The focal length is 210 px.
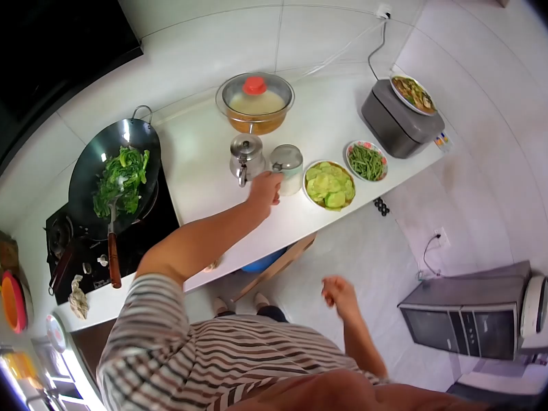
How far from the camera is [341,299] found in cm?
42.1

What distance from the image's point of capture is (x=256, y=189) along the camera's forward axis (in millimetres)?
417

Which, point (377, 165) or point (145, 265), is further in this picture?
point (377, 165)

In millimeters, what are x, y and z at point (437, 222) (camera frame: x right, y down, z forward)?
(1128, 114, 1130)

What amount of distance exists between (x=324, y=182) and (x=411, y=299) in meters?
1.399

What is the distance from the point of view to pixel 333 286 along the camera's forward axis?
0.470 metres

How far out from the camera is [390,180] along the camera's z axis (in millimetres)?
698

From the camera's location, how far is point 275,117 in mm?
653

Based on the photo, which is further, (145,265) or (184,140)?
(184,140)

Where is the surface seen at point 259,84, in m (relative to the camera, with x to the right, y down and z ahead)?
(-0.048, -0.390, 0.599)

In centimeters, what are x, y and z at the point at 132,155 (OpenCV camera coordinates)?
(-45.4, -16.1, 55.2)

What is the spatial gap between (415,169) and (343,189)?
1.337ft

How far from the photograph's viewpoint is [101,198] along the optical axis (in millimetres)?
533

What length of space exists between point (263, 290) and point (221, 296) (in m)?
0.295

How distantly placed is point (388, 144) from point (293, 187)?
1.677 ft

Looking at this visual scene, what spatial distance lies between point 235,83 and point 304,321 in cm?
141.0

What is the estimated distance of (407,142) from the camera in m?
0.652

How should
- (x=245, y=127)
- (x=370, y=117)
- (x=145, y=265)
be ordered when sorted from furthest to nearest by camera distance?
(x=370, y=117), (x=245, y=127), (x=145, y=265)

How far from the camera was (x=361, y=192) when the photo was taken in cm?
65.1

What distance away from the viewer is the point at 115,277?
328mm

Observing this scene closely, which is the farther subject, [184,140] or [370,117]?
[370,117]

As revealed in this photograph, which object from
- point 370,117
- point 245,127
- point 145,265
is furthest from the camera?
point 370,117

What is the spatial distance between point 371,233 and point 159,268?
1.542 m
